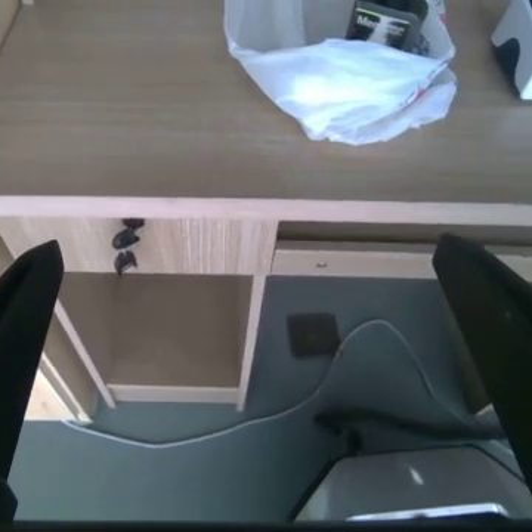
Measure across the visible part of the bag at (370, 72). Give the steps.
True size ≈ 20.2 cm
Edges: (247, 72), (449, 72)
Size in the image = 449 - 247 = 202 px
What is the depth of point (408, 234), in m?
0.525
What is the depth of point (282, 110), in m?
0.454
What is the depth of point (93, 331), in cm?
84.4
